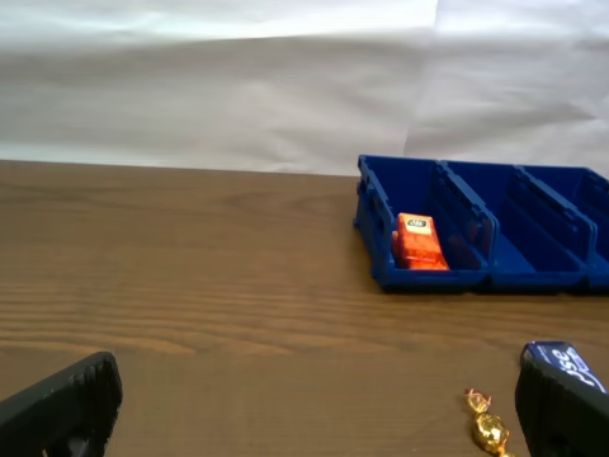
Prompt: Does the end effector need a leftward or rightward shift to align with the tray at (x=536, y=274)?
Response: Right

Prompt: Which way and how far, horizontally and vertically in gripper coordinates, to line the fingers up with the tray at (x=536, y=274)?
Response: Right by 19.7 centimetres / down by 13.8 centimetres

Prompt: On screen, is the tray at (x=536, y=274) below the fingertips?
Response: No

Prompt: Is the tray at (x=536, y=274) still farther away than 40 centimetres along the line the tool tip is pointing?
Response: No

